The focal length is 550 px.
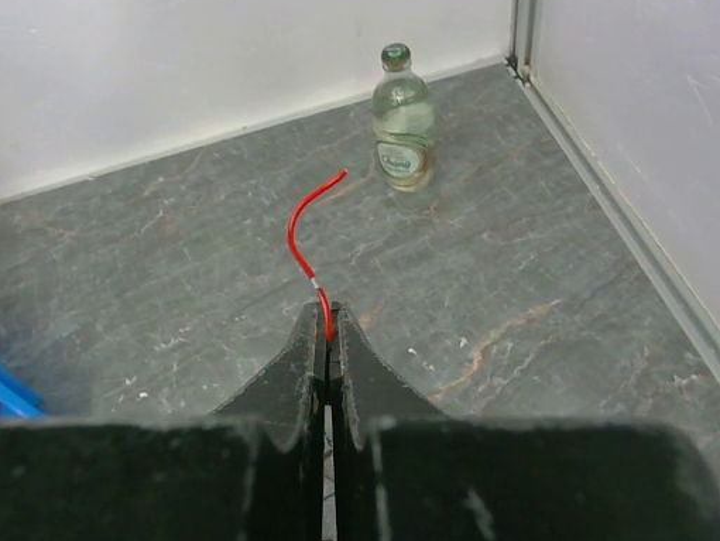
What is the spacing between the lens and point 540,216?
0.586m

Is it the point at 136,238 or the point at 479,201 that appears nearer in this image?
the point at 479,201

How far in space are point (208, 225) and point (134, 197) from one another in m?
0.129

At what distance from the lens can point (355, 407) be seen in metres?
0.083

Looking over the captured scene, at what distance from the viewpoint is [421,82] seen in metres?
0.546

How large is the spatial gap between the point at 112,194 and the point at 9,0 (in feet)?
0.809

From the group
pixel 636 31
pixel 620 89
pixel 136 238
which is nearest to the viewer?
pixel 636 31

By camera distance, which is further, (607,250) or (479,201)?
(479,201)

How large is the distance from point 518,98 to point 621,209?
0.208m

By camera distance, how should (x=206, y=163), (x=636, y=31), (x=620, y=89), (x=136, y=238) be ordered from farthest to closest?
(x=206, y=163)
(x=136, y=238)
(x=620, y=89)
(x=636, y=31)

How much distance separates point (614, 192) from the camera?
588 mm

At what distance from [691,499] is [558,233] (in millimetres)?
571

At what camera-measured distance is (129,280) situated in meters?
0.623

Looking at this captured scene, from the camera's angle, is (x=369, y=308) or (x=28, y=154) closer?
(x=369, y=308)

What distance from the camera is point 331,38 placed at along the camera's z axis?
2.290ft

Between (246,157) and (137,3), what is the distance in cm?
21.7

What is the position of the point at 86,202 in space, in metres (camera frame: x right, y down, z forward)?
(-0.364, -0.090, 0.713)

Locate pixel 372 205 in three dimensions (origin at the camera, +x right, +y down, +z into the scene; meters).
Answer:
(0.013, -0.075, 0.631)

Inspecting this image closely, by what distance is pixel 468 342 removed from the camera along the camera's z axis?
0.517 m

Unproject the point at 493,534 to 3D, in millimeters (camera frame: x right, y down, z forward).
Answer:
(7, 14, 31)

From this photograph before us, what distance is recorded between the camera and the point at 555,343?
0.503 meters

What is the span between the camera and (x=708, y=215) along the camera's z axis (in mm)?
484

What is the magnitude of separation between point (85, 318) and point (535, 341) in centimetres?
47.5
